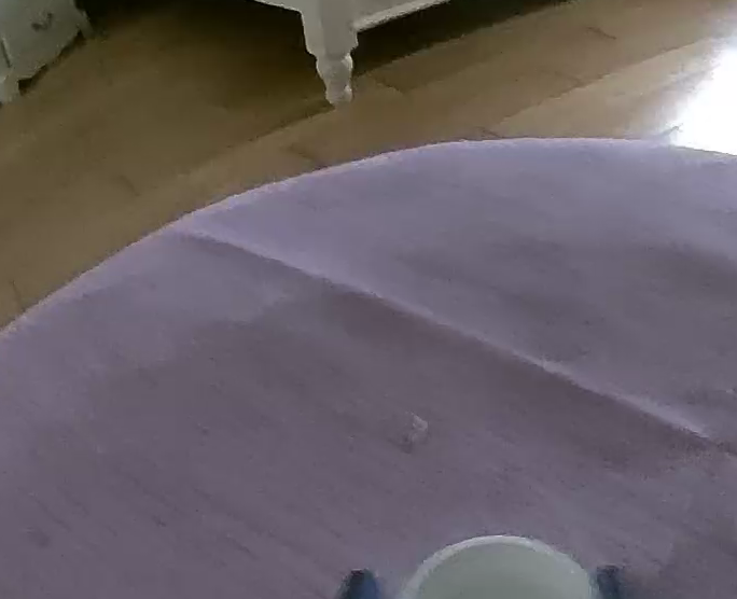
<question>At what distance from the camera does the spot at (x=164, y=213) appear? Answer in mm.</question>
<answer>1279 millimeters</answer>
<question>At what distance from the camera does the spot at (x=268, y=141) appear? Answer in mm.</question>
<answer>1398 millimeters</answer>
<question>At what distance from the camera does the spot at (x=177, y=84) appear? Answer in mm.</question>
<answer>1721 millimeters</answer>
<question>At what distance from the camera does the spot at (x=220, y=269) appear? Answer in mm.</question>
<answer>189 millimeters</answer>
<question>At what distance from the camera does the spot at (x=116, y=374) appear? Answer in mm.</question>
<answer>169 millimeters</answer>
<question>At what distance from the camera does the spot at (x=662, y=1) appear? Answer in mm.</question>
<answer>1799 millimeters</answer>
